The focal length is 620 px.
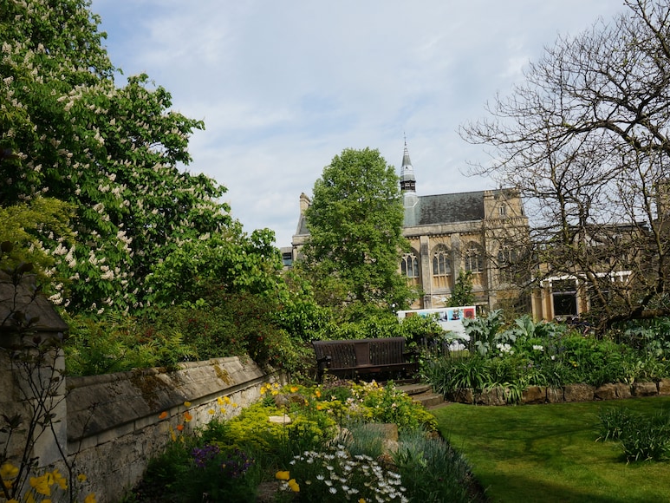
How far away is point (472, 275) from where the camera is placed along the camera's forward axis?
4895 cm

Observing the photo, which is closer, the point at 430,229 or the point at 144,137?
the point at 144,137

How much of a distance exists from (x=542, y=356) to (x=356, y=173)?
25.0 m

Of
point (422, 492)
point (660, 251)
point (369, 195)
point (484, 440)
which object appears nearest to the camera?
point (422, 492)

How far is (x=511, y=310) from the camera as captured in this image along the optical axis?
2238 cm

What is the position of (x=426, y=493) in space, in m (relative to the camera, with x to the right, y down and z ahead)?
(0.72, 1.92, 4.85)

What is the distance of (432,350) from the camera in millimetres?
13531

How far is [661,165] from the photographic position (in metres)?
6.34

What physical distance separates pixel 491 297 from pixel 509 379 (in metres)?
39.4

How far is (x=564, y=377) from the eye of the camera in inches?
417

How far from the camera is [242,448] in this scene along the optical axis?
5202 millimetres

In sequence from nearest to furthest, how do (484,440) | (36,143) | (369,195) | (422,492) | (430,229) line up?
(422,492)
(484,440)
(36,143)
(369,195)
(430,229)

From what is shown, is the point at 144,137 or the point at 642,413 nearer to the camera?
the point at 642,413

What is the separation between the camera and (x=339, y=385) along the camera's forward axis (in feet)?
32.1

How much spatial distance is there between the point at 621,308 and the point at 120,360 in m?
5.43

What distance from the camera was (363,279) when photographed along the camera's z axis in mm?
33276

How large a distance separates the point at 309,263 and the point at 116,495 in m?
30.7

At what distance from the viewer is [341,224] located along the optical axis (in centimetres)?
3399

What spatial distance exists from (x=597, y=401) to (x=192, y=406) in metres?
7.48

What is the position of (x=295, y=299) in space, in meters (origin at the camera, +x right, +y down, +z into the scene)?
(-0.76, 0.94, 12.12)

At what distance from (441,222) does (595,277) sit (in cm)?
5025

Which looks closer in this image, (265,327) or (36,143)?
(265,327)

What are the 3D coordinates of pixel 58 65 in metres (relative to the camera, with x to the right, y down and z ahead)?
(-5.71, -3.85, 13.01)
